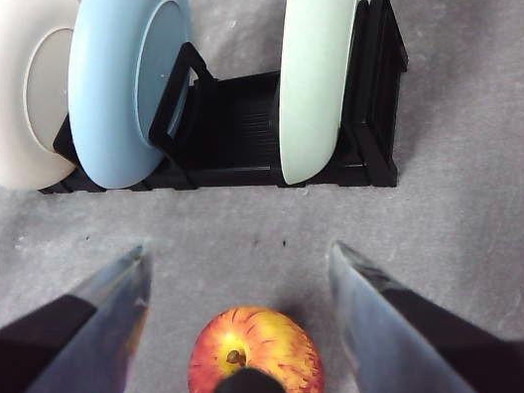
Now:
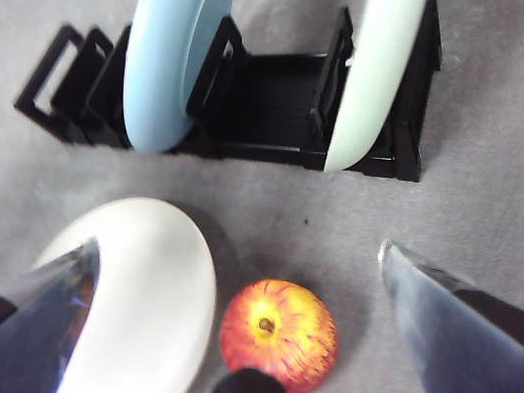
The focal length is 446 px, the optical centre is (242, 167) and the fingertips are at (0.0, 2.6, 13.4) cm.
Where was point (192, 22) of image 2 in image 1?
[137, 46]
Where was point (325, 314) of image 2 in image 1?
[301, 338]
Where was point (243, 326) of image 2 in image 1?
[211, 361]
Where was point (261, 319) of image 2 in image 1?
[230, 351]
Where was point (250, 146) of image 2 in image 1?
[221, 170]
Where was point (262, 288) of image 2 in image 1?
[230, 317]
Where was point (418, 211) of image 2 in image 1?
[398, 218]
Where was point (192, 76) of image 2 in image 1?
[150, 105]
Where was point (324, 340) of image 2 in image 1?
[300, 369]
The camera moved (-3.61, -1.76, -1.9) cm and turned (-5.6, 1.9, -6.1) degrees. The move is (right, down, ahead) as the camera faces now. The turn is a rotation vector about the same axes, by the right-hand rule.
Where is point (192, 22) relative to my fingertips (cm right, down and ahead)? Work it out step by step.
In image 1: (137, 46)
Lens distortion: small
Corrected for the turn = (137, 46) rotated by (5.6, -1.9, 6.1) degrees = (134, -15)
Shift in x = 134 - 192 = -58 px
Pixels from centre = 134 - 242 = -108 px
Depth = (focal length * move right - pixels from centre * move ahead) / shift = (446 * (-3.61) - (-108) * (-1.9)) / (-58) = (-1610.06 - 205.2) / (-58) = -1815.26 / (-58) = 31.3 cm
Right of the camera = (x - centre x) * depth / focal length = (192 - 242) * 31.3 / 446 = -3.5 cm
Down from the camera = (y - centre y) * depth / focal length = (22 - 167) * 31.3 / 446 = -10.2 cm
Offset = (right, down, depth) - fingertips = (-3.5, -10.2, 31.3) - (0.0, 2.6, 13.4) = (-3.5, -12.8, 17.9) cm
Between the fingers? no
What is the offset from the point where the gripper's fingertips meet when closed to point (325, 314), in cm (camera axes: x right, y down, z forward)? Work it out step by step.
In image 1: (301, 338)
Lens distortion: small
Corrected for the turn = (301, 338) rotated by (5.6, -1.9, 6.1) degrees = (269, 294)
Shift in x = 269 - 325 = -56 px
Pixels from centre = 269 - 242 = 27 px
Depth = (focal length * move right - pixels from centre * move ahead) / shift = (446 * (-3.61) - 27 * (-1.9)) / (-56) = (-1610.06 - (-51.3)) / (-56) = -1558.76 / (-56) = 27.8 cm
Right of the camera = (x - centre x) * depth / focal length = (325 - 242) * 27.8 / 446 = 5.2 cm
Down from the camera = (y - centre y) * depth / focal length = (314 - 167) * 27.8 / 446 = 9.2 cm
Offset = (right, down, depth) - fingertips = (5.2, 9.2, 27.8) - (0.0, 2.6, 13.4) = (5.2, 6.6, 14.4) cm
Between the fingers? no
